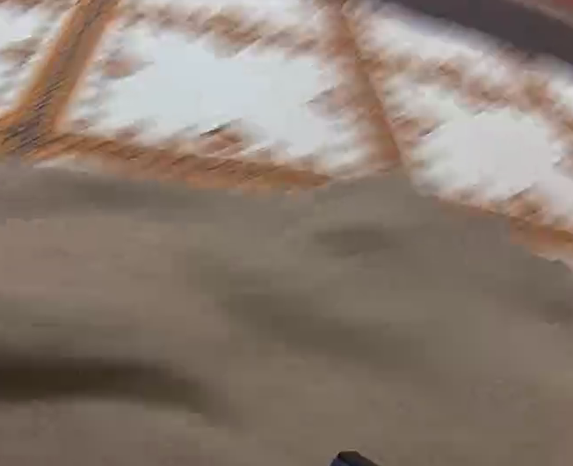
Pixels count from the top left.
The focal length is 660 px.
Q1. Report the depth value at the spot at pixel (x=276, y=163).
A: 17.4 centimetres B: 69.3 centimetres C: 34.7 centimetres D: 138.3 centimetres
A1. C

Q2. Report the depth value at the spot at pixel (x=127, y=109).
A: 34.9 centimetres B: 63.8 centimetres
A2. A

Q3. Report the depth value at the spot at pixel (x=514, y=429).
A: 11.0 centimetres B: 23.9 centimetres
A3. B

Q4. Report the depth value at the spot at pixel (x=74, y=243).
A: 10.7 centimetres B: 46.6 centimetres C: 97.4 centimetres D: 22.3 centimetres
A4. D

Q5. Report the depth value at the spot at pixel (x=314, y=365).
A: 22.8 centimetres B: 13.9 centimetres
A5. A

Q6. Report the depth value at the spot at pixel (x=432, y=142).
A: 24.9 centimetres B: 72.4 centimetres C: 42.5 centimetres
A6. C

